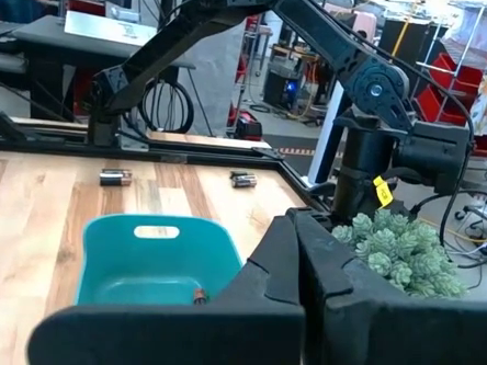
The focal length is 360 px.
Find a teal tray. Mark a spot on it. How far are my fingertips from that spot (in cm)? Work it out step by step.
Where the fingertips would meet: pixel (284, 232), depth ≈ 10.9 cm
Teal tray: pixel (159, 260), depth ≈ 39.9 cm
Forward = object depth − fingertip depth = 39.9 − 10.9 = 29.0 cm
Right of the fingertips ≈ -11.2 cm
Down from the fingertips ≈ 8.1 cm
Total distance = √(forward² + right² + down²) = √(29.0² + (-11.2)² + 8.1²) = 32.1 cm
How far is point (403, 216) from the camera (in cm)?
38.5
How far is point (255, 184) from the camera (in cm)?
69.8
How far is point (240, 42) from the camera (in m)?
2.31
